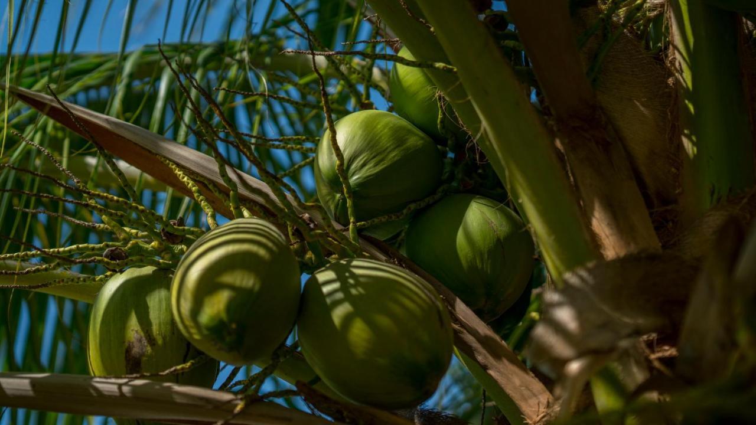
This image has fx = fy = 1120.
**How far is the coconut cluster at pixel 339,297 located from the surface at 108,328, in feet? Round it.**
1 ft

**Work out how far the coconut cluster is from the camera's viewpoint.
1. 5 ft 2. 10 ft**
1. 5 ft

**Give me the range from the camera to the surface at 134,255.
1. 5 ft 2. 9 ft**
1. 5 ft

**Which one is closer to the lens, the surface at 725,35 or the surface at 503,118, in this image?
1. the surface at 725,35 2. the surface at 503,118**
2. the surface at 503,118

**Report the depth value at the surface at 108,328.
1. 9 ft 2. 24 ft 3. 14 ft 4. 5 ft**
4. 5 ft

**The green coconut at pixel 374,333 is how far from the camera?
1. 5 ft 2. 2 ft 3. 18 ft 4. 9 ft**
1. 5 ft

